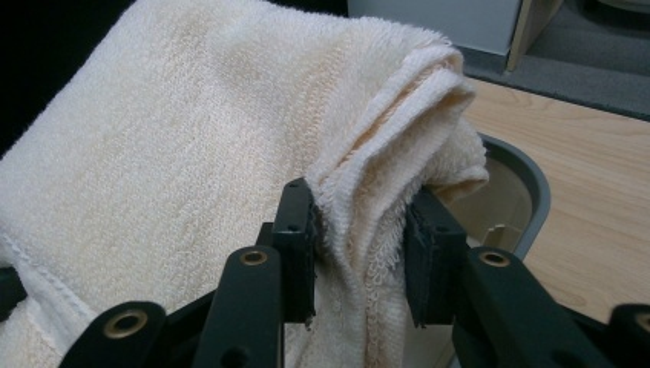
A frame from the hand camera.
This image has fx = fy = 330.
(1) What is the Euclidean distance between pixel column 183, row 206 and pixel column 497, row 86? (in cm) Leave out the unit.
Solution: 34.8
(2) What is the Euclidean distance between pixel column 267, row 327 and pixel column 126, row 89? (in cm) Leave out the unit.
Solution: 11.5
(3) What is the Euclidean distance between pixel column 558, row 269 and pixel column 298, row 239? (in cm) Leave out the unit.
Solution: 22.1
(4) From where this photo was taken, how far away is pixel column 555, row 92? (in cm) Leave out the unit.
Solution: 116.0
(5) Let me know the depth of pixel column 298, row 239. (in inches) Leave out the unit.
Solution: 2.9
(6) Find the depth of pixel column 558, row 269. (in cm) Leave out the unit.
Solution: 21.8
